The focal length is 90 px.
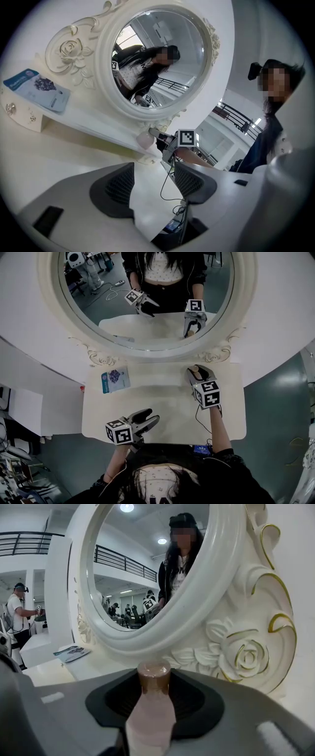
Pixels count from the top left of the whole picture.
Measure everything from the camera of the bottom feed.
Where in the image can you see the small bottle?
[150,719]

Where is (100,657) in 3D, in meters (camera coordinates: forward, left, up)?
(0.273, 0.186, -0.093)

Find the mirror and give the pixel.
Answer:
[204,589]

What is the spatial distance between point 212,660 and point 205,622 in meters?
0.05

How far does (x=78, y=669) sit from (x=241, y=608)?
36.3cm

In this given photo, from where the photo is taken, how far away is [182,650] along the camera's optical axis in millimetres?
134

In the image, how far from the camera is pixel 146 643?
0.15 metres

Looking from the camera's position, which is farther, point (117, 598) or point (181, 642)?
point (117, 598)

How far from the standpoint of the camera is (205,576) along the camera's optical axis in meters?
0.09

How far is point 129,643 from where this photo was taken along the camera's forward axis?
0.568 ft

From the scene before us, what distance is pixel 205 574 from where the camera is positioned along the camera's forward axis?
0.09 metres

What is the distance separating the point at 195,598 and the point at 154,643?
85 millimetres

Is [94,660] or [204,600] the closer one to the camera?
[204,600]

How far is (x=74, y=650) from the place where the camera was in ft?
0.98

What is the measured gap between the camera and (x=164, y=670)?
9.1 centimetres

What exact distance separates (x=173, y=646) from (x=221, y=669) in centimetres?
7.3

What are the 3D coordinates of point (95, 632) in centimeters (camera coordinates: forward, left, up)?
(24.9, 18.4, -1.1)

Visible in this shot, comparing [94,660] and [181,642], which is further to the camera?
[94,660]

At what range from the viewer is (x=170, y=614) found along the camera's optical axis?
4.68 inches
